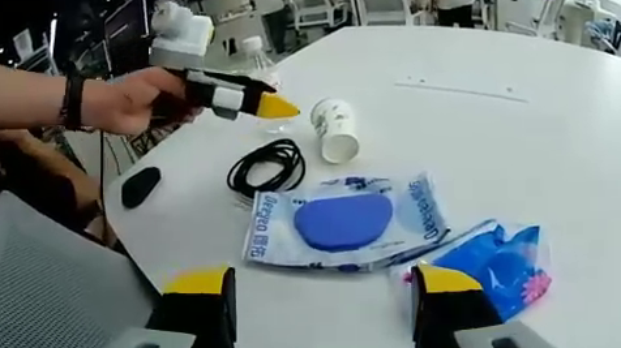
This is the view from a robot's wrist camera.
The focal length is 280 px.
physical length of the cup at (x=332, y=117):
9.5 centimeters.
the blue packet at (x=500, y=261) / the cup at (x=332, y=117) distance:
27.5 centimeters.
approx. length of the blue disc:
10.2 centimeters.
range to the blue packet at (x=500, y=261):
18.9 centimeters.
